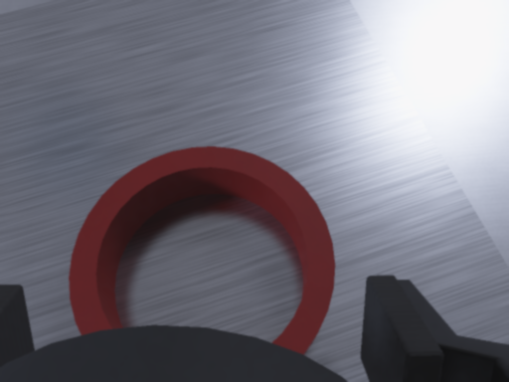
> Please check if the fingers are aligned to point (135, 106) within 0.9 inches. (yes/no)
no
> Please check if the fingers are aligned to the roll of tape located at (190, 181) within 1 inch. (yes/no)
yes
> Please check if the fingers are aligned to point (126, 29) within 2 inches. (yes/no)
no
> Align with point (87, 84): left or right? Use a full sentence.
To line up with point (87, 84), the gripper must shift left.
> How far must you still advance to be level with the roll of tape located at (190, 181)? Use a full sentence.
The fingertips would draw level with the roll of tape located at (190, 181) after a forward move of 3.7 inches.
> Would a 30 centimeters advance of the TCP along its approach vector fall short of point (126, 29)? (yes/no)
no
